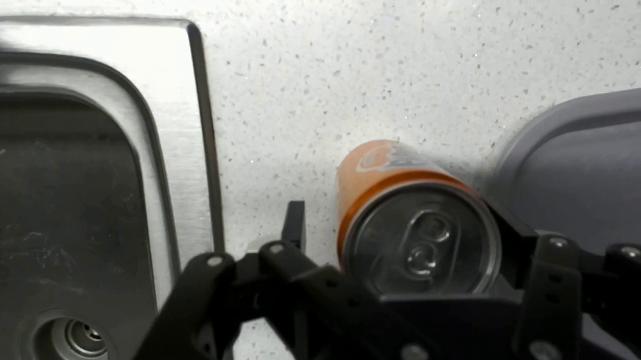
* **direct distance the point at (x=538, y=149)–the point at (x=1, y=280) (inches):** 20.3
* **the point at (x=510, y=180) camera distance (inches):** 8.1
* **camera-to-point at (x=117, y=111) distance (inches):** 8.6
